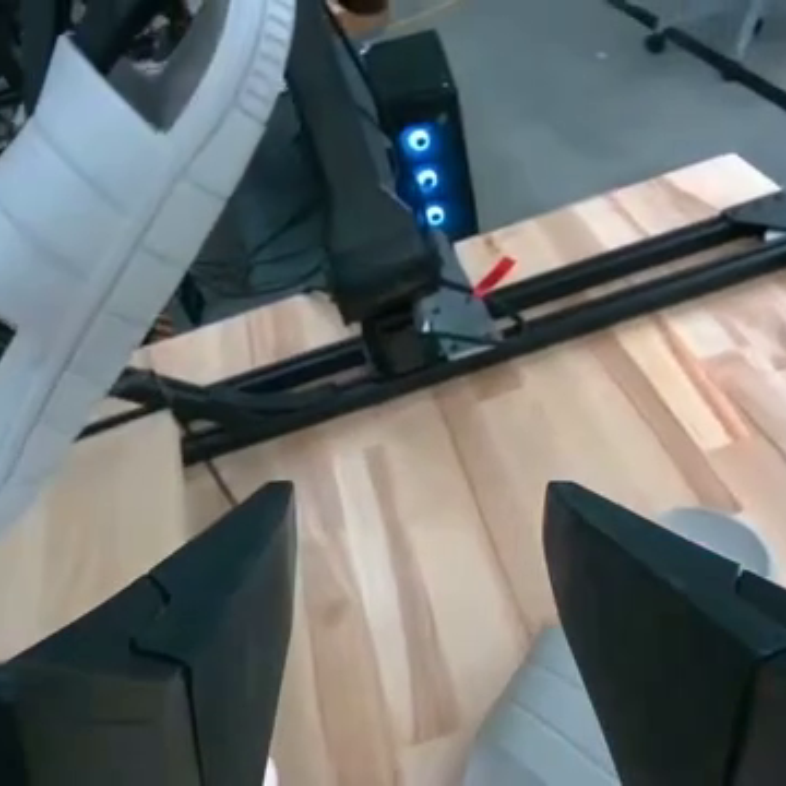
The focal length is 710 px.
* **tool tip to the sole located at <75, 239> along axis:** 4.4 inches
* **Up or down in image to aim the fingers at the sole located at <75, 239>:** Up
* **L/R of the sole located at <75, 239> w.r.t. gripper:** Left
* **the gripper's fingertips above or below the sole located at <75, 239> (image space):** Below
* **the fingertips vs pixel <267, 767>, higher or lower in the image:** Higher
